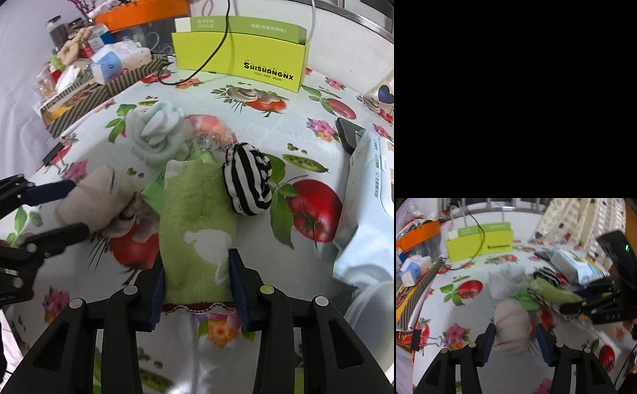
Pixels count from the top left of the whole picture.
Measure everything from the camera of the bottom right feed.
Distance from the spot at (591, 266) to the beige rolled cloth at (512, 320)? 348mm.
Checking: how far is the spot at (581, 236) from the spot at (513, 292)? 775mm.
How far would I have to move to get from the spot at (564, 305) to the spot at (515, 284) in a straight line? 89mm.
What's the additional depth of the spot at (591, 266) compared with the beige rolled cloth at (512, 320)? 154mm.
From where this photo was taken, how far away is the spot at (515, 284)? 165mm.
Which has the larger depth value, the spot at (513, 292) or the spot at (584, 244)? The spot at (584, 244).
